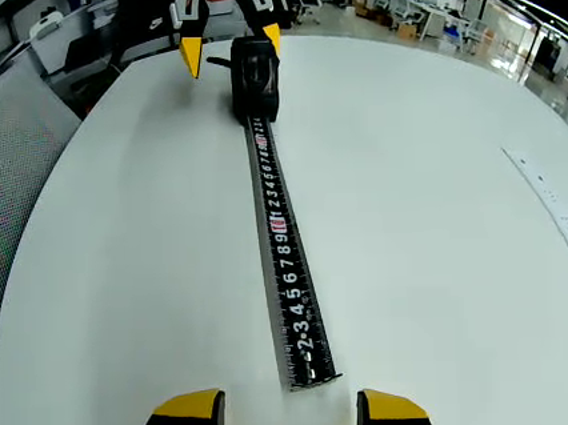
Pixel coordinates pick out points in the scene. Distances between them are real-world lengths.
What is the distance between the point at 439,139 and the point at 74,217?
388 mm

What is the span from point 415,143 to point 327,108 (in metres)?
0.107

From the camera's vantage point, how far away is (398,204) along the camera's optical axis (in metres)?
0.215

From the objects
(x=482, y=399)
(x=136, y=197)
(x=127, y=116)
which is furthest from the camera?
(x=127, y=116)

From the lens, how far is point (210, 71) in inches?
16.11

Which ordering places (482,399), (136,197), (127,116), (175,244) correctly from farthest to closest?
(127,116), (136,197), (175,244), (482,399)

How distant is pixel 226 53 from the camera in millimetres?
479

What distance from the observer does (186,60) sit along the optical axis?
271 millimetres

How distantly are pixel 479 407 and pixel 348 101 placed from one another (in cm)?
33.6

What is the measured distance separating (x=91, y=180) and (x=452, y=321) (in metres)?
0.337

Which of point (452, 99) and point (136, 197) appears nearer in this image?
point (136, 197)

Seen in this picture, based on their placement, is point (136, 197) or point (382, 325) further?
point (136, 197)

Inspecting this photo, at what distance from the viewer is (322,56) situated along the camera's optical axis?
454mm

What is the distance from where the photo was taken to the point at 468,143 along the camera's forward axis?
0.290 meters

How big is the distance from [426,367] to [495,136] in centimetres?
35.4

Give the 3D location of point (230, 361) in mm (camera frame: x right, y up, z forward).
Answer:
(-30, -81, 137)

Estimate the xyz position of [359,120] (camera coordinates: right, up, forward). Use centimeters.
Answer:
(8.2, 10.5, 29.7)

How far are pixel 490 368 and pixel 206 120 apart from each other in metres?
0.345

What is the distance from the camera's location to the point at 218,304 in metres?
0.160

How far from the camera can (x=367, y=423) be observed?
7.0 centimetres

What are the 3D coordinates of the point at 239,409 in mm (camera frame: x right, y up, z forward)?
(-25, -102, 120)

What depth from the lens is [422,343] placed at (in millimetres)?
143

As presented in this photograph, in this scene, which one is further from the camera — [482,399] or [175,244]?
[175,244]
